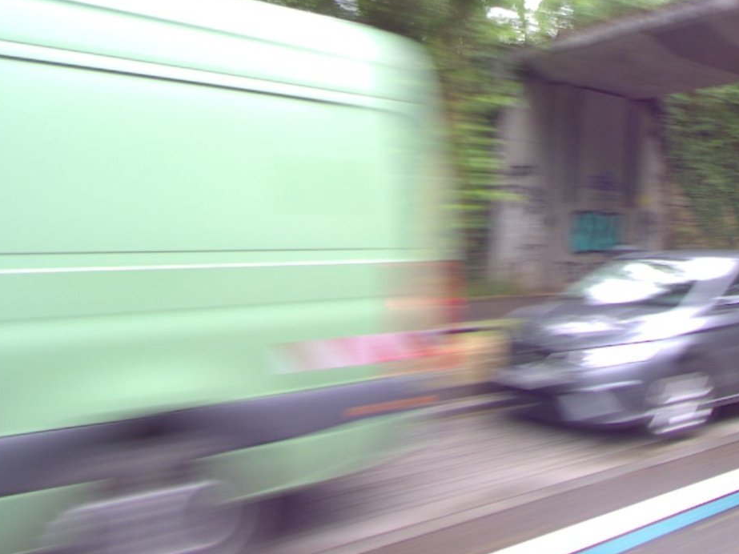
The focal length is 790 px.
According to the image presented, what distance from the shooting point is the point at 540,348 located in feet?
20.1

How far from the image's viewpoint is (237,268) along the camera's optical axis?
3617mm

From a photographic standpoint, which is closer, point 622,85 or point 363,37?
point 363,37

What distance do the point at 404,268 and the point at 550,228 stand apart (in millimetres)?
12846

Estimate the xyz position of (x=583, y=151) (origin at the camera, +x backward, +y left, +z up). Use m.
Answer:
(-16.54, -4.62, 2.60)

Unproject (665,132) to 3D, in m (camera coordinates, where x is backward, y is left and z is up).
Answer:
(-18.32, -7.18, 3.36)

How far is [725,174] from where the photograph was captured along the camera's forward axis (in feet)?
68.5

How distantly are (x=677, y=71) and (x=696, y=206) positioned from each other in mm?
5910

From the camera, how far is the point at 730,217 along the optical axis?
20.9m

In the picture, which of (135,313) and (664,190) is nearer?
(135,313)

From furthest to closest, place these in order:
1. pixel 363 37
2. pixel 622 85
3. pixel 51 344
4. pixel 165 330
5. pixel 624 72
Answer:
pixel 622 85 > pixel 624 72 > pixel 363 37 > pixel 165 330 > pixel 51 344

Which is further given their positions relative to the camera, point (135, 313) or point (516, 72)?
point (516, 72)

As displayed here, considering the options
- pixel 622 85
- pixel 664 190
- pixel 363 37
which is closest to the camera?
pixel 363 37

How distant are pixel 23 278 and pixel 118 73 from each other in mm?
866

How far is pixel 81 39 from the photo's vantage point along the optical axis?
3327 mm

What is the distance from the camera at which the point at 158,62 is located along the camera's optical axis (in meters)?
3.49

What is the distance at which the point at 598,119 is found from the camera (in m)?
16.7

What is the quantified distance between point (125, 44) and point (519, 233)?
13259 millimetres

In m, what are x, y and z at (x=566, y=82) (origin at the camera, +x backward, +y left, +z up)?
(-16.08, -4.13, 3.93)

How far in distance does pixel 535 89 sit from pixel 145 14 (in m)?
13.5

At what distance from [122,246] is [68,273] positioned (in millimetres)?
226

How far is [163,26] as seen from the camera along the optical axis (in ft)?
11.5

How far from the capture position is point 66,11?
10.9 ft
